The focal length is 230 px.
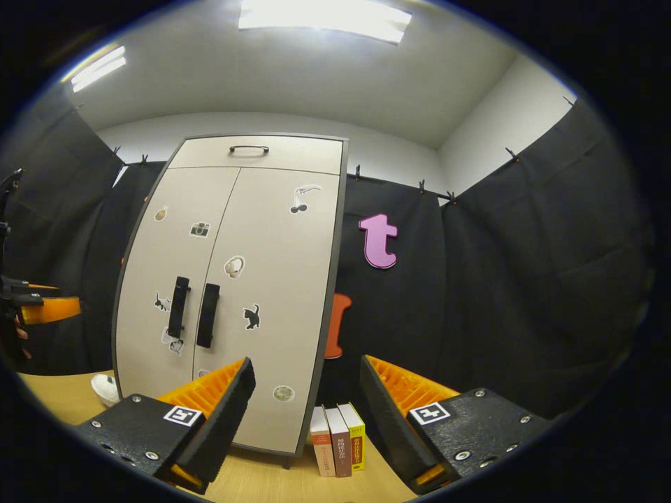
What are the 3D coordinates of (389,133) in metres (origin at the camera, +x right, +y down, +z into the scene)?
(0.668, -1.526, 2.205)

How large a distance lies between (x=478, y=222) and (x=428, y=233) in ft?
0.941

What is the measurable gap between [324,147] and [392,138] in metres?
1.988

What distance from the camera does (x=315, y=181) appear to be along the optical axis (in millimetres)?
545

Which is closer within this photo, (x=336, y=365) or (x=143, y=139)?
(x=336, y=365)

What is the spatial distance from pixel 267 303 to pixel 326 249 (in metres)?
0.179

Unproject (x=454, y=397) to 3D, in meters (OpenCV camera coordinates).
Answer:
(0.060, 0.076, 0.072)

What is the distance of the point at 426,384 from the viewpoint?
97 millimetres

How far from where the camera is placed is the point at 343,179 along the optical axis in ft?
1.823

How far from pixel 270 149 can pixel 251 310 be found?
0.507 m

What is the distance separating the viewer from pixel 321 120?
6.705ft

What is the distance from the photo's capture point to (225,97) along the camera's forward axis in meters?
1.641

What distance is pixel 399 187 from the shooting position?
1.238m

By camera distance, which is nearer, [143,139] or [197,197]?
[197,197]

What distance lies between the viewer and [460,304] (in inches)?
35.73

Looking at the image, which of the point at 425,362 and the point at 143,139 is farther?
the point at 143,139

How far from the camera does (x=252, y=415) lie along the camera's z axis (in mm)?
334

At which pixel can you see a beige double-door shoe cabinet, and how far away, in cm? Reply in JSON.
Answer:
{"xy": [270, 279], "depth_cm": 44.5}
